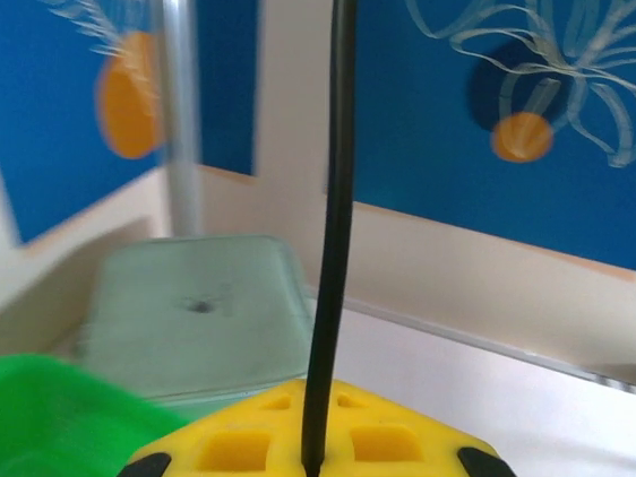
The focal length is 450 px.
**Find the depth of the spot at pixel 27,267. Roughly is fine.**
477 millimeters.

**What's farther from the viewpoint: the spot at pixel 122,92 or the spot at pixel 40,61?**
The spot at pixel 122,92, I'd say.

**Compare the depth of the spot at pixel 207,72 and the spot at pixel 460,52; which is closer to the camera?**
That's the spot at pixel 460,52.

